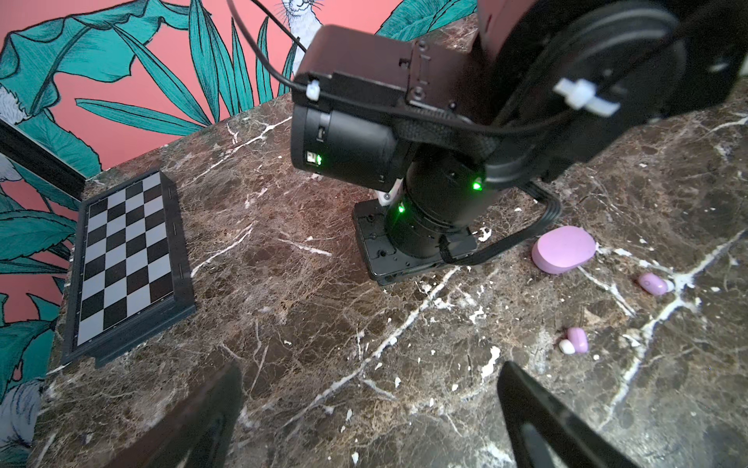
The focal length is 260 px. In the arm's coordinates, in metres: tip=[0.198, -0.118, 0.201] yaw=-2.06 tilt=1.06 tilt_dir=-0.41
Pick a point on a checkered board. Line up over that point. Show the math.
Checkered board: pixel (128, 267)
Where the gripper would land: (391, 400)
Error right in the picture ≈ -0.325 m
Error up in the picture ≈ 0.138 m
Picture right, in the arm's axes = (cos(yaw), sin(yaw)) = (cos(-2.06), sin(-2.06)) = (-0.470, -0.883)
Picture up, in the arm's axes = (-sin(yaw), cos(yaw)) = (0.883, -0.470)
Move = error right × picture right + error up × picture up = -0.325 × (-0.470, -0.883) + 0.138 × (0.883, -0.470) = (0.275, 0.222) m
New position = tip + move = (0.198, -0.118) + (0.275, 0.222) = (0.473, 0.104) m
Length of the move = √(0.275² + 0.222²) = 0.353 m
Lined up before moving (within 0.02 m)? 0.353 ≥ 0.02, so no
